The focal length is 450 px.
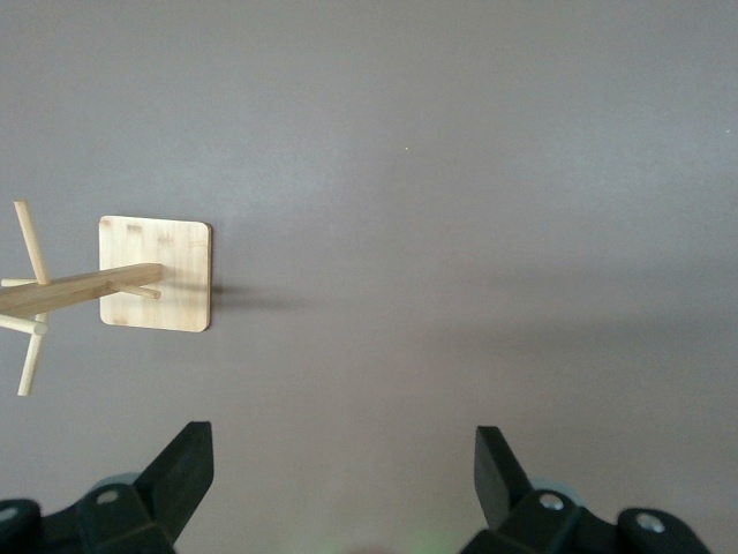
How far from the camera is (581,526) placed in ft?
0.33

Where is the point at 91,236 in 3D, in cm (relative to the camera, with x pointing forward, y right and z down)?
(64.4, -40.8, -6.7)

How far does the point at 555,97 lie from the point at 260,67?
0.40 m

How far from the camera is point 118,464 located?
2.256ft

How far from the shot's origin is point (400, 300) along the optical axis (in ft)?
2.10

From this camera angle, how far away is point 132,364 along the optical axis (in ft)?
2.19

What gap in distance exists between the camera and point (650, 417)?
0.65 metres

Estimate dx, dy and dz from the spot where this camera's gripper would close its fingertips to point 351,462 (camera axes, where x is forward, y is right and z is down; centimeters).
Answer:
(50.9, -2.2, 21.0)

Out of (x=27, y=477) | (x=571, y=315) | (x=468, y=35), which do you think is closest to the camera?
(x=468, y=35)

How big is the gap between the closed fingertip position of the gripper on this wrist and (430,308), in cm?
48.5

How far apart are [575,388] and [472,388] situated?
0.495 feet

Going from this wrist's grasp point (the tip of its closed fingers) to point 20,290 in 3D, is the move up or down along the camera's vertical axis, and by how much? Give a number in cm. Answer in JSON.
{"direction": "up", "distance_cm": 5.5}

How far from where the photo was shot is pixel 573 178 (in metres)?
0.61

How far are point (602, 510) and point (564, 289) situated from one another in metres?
0.35

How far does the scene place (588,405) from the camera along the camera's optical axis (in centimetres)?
65.0

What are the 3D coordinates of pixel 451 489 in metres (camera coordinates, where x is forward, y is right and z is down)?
(0.673, 0.119, 0.315)

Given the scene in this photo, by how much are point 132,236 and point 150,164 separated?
0.10 metres

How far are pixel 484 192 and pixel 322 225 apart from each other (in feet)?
0.76

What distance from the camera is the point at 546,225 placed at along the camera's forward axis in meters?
0.62

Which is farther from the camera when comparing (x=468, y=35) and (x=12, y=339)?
(x=12, y=339)

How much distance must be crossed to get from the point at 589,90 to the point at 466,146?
179 mm

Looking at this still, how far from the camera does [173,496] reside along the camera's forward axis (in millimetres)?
124

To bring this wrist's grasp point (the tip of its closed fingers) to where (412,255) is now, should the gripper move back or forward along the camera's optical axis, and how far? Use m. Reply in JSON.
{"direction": "forward", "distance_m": 0.467}

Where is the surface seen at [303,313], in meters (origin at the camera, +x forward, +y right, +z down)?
(0.647, -0.099, 0.045)

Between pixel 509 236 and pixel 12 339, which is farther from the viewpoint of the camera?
pixel 12 339

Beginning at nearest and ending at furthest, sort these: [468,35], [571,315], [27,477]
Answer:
[468,35], [571,315], [27,477]
